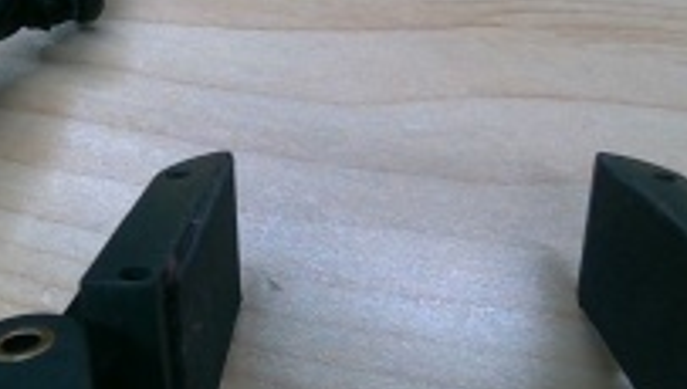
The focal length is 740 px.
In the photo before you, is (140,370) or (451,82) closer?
(140,370)

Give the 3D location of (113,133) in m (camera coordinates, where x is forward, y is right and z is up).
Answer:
(0.123, -0.038, 0.010)

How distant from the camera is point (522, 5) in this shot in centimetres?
13.7

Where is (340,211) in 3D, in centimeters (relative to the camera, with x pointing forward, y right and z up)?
(11.6, -0.1, -0.3)

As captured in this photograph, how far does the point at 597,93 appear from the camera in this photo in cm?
12.7

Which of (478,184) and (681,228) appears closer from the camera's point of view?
(681,228)

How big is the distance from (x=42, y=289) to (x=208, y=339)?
0.136ft

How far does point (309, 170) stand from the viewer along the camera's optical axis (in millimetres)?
119

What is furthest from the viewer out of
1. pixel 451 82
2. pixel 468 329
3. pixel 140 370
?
pixel 451 82

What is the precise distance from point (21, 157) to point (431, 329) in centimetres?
7.2

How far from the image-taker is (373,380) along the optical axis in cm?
10.3

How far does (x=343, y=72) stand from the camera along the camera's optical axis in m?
0.129

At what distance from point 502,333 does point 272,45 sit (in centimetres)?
6.4

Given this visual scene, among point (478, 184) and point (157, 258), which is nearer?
point (157, 258)

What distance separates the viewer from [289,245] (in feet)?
0.370

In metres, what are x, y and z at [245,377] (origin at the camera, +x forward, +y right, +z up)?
(0.103, -0.014, -0.026)

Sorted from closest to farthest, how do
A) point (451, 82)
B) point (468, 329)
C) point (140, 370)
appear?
point (140, 370)
point (468, 329)
point (451, 82)

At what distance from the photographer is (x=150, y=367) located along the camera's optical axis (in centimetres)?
6.8

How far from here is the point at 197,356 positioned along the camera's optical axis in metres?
0.076

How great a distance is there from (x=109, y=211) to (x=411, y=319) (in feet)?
0.163

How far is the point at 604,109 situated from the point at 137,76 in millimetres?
81

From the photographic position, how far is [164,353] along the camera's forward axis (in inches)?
2.69

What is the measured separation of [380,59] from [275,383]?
59mm
